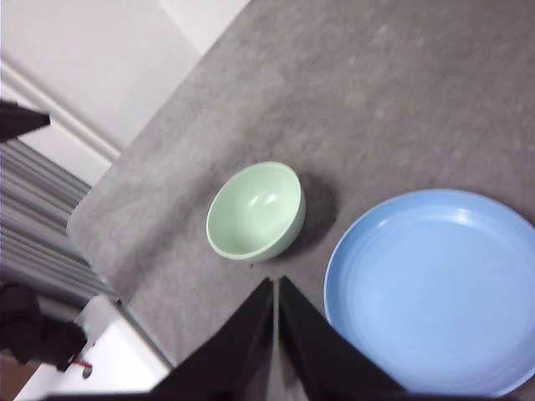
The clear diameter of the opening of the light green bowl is 133 mm.
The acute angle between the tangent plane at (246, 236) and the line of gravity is 64 deg.
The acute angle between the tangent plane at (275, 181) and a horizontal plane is 53 deg.
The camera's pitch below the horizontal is 45 deg.
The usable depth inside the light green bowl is 47 mm.
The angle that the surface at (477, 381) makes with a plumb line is 53 deg.
